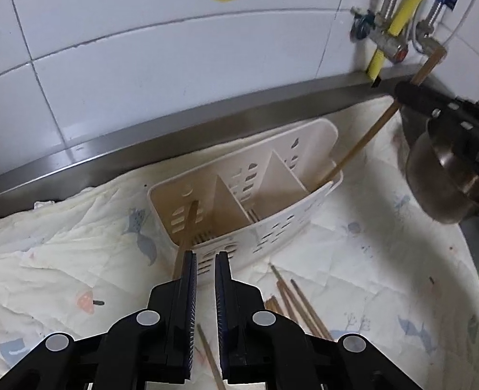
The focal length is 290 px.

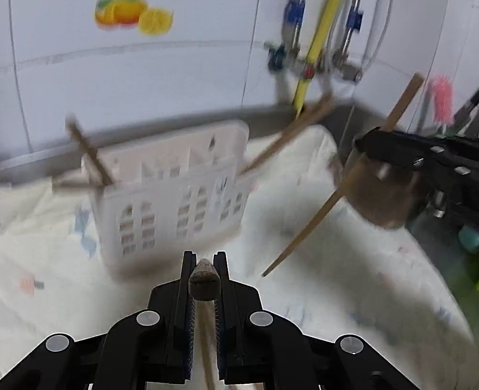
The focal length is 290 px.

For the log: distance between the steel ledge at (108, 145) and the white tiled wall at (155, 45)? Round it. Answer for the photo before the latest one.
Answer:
Somewhere around 11 centimeters.
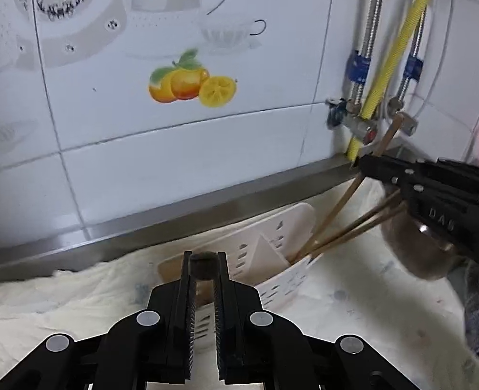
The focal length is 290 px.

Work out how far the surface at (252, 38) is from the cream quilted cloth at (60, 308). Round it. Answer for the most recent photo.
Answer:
It's about 41 centimeters.
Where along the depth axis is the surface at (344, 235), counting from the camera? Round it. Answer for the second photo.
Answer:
The camera is 45 centimeters from the surface at (344, 235).
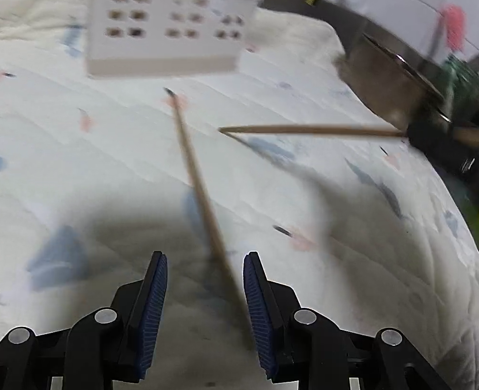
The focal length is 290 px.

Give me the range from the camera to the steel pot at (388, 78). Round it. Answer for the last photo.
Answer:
38 centimeters from the camera.
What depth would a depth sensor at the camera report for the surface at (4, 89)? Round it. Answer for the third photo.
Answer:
Around 18 centimeters.
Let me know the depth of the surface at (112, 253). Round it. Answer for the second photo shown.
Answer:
Somewhere near 29 centimeters.
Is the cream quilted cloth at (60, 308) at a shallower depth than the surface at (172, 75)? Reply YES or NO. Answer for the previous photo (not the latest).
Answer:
NO
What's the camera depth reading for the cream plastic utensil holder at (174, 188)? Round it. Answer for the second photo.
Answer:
Roughly 27 centimeters from the viewpoint.
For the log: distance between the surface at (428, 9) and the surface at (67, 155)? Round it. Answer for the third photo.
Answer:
Roughly 65 centimeters.
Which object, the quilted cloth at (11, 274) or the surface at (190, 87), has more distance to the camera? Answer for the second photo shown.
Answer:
The surface at (190, 87), it's more distant.
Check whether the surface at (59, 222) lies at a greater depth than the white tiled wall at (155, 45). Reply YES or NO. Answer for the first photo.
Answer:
YES
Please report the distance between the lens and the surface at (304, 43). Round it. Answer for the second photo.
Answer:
About 46 centimeters from the camera.
